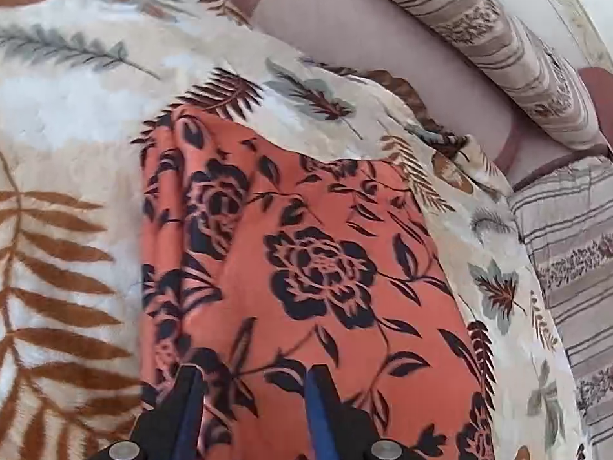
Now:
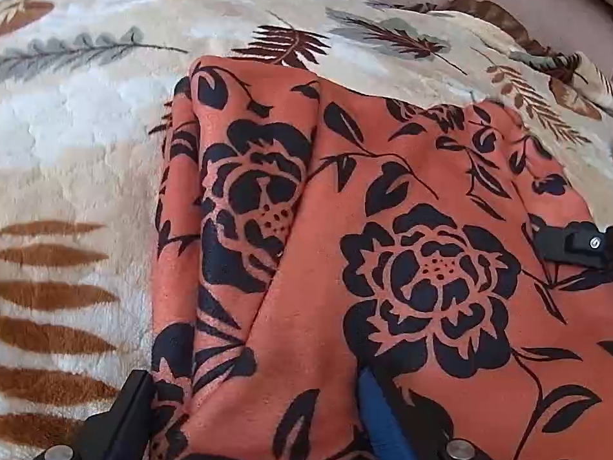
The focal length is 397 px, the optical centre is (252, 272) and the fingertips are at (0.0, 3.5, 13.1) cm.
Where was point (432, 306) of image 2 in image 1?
[321, 282]
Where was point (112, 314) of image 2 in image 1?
[111, 270]
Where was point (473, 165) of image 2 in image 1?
[355, 203]
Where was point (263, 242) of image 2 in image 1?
[222, 233]
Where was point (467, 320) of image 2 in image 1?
[345, 294]
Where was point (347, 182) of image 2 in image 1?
[268, 207]
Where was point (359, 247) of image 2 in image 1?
[274, 242]
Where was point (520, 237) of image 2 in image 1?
[388, 247]
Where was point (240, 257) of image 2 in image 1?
[210, 239]
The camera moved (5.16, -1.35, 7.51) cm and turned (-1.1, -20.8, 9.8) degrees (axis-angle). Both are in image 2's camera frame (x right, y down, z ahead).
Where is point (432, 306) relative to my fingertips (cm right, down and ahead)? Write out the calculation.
In image 1: (321, 282)
Lens distortion: too large to triangulate
Estimated depth ≈ 12.4 cm
Right of the camera ≈ 6.1 cm
Down from the camera ≈ 1.1 cm
Offset = (right, down, depth) - fingertips = (6.1, 1.1, 12.4) - (0.0, 3.5, 13.1) = (6.1, -2.4, -0.7) cm
If I closed now, would that point be between the fingertips? no
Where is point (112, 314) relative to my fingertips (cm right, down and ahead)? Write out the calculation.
In image 1: (111, 270)
Lens distortion: small
Without the rotation = (111, 270) rotated by (1.1, 20.8, -9.8) degrees = (261, 273)
Disparity in x = 261 - 112 = 149 px
Pixels from centre = 261 - 252 = 9 px
Depth = (focal length · move right - pixels from centre · move ahead) / disparity = (397 · 5.16 - 9 · 7.51) / 149 = (2048.52 - 67.59) / 149 = 1980.93 / 149 = 13.3 cm
Right of the camera ≈ -4.9 cm
Down from the camera ≈ 1.5 cm
Offset = (right, down, depth) - fingertips = (-4.9, 1.5, 13.3) - (0.0, 3.5, 13.1) = (-4.9, -2.0, 0.2) cm
If I closed now, would that point be between the fingertips? no
